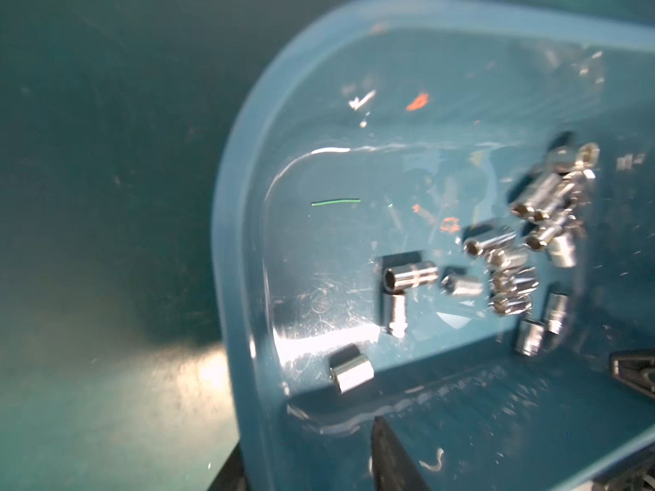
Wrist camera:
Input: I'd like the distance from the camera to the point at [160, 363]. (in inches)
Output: 4.6 in
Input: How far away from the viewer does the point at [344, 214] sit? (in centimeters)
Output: 13.0 cm
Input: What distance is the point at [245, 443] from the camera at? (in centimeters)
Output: 6.5 cm
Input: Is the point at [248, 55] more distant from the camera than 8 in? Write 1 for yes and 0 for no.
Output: 0
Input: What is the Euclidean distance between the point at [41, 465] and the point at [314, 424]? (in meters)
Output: 0.116 m
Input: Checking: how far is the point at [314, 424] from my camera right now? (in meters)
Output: 0.136 m
